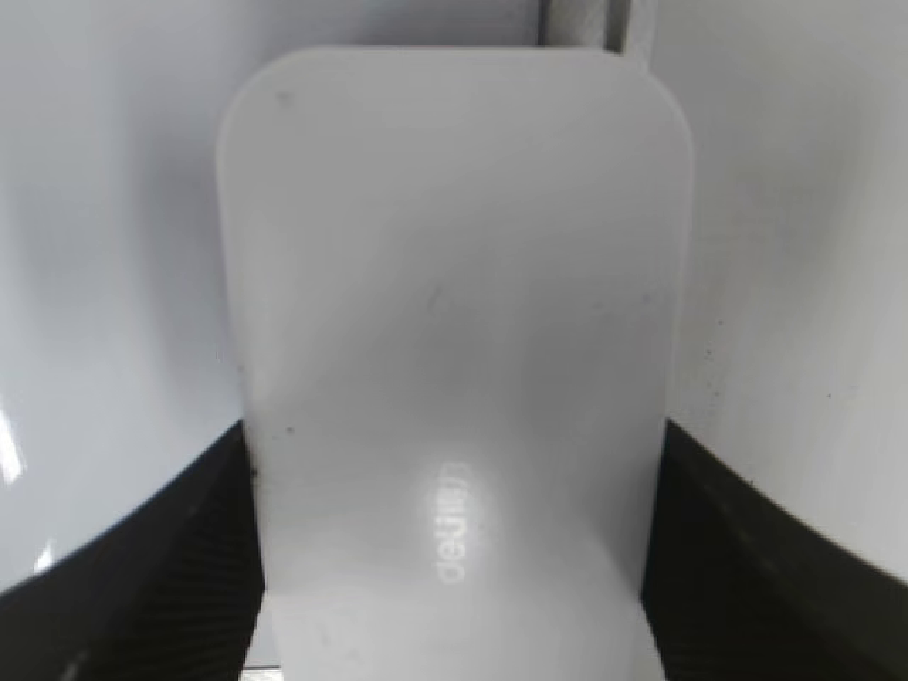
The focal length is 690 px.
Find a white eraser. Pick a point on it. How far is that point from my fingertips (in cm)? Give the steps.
Where the fingertips would meet: at (450, 460), depth ≈ 12.1 cm
White eraser: at (454, 311), depth ≈ 9.6 cm
Ahead = object depth − fingertip depth = 9.6 − 12.1 = -2.5 cm
Right of the fingertips ≈ 0.1 cm
Down from the fingertips ≈ -2.6 cm
Total distance = √(ahead² + right² + down²) = √((-2.5)² + 0.1² + (-2.6)²) = 3.6 cm
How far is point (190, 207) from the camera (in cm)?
12.2
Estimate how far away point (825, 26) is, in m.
0.12
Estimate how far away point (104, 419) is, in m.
0.14
